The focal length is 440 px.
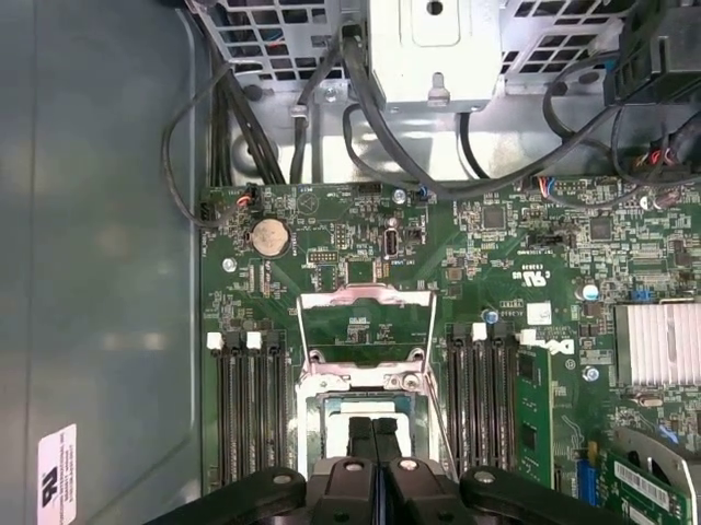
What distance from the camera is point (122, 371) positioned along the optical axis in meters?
0.164

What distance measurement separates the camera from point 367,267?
23.8 cm

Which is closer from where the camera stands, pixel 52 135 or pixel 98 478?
pixel 52 135

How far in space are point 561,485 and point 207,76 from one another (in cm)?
29.9

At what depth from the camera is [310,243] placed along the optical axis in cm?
24.0

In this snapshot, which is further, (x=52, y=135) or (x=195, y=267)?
(x=195, y=267)

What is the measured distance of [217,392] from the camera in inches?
9.15

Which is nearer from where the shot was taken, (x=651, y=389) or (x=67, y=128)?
(x=67, y=128)

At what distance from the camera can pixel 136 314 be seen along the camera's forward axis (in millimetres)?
176

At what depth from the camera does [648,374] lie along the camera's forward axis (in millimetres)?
220

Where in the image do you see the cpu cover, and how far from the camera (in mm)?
(367, 298), 234 mm

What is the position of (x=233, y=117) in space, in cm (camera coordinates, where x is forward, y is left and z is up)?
(26.0, 6.9, 9.0)

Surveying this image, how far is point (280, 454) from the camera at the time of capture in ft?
0.761

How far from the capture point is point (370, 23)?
16.1 cm

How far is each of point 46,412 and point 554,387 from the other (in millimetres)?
227

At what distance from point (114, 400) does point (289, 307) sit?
0.327 feet

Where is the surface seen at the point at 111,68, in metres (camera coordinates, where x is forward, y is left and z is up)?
(0.160, 0.088, 0.074)

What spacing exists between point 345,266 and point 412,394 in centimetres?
7.7
